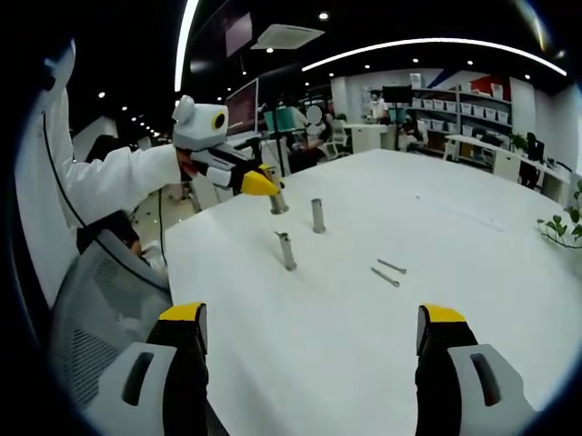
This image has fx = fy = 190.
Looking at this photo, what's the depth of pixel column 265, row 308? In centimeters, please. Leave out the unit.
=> 23.8
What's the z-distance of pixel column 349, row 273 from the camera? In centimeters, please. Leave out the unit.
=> 27.2
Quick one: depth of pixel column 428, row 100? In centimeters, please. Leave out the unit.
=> 342.1
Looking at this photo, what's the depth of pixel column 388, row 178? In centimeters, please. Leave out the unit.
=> 59.8
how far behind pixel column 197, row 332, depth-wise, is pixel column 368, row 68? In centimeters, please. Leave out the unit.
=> 408.3
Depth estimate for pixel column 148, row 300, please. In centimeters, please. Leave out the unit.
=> 23.2
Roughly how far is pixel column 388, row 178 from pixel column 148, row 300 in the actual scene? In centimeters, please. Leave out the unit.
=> 72.1
